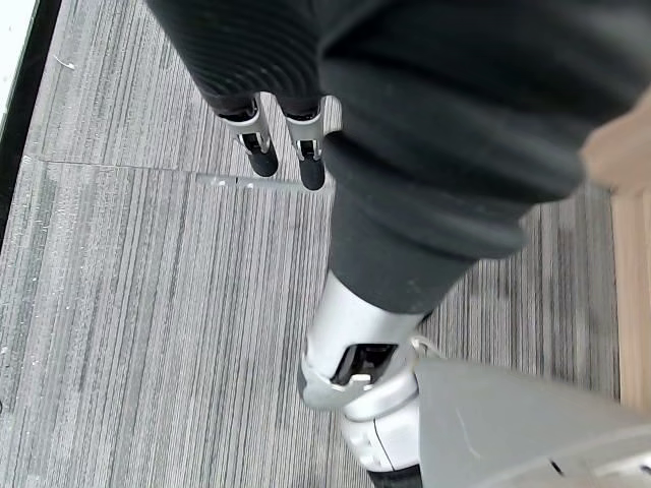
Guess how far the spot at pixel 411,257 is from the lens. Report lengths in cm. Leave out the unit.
8
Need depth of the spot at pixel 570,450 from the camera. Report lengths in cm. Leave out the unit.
14
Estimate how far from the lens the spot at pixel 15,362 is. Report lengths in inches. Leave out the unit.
22
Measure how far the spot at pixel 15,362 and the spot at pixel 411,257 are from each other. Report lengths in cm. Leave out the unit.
77
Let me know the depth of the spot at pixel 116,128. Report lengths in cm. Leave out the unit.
63
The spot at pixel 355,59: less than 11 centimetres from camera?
Yep.
